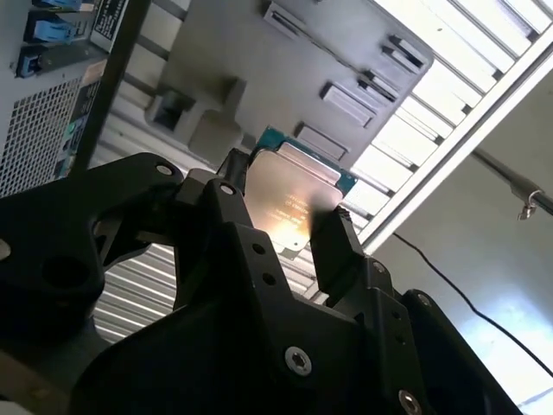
How much farther the point at (327, 120) is than the cpu at pixel (293, 201) from the camera: 8.5 inches.
The distance between the lens and the point at (510, 86) is 13.5 inches.
Comparing the point at (454, 390) and the point at (414, 96), the smaller distance from the camera belongs to the point at (454, 390).
Between the point at (112, 304) and the point at (255, 156), the nearer to the camera turns out to be the point at (255, 156).
From the lens, the point at (98, 354) is about 2.3 inches away.
